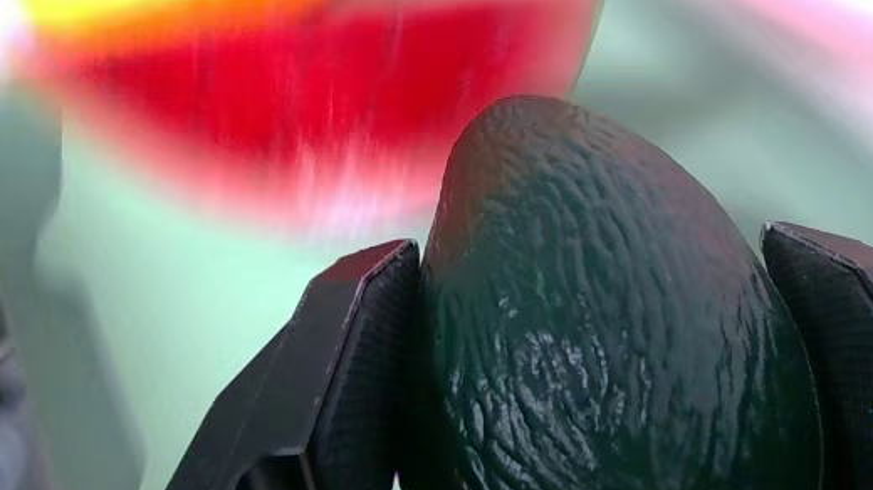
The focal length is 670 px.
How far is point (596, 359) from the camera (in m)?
0.063
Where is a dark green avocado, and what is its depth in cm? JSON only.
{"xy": [610, 443], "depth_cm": 6.0}
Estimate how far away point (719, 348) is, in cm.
6.6
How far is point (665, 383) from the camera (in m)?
0.062
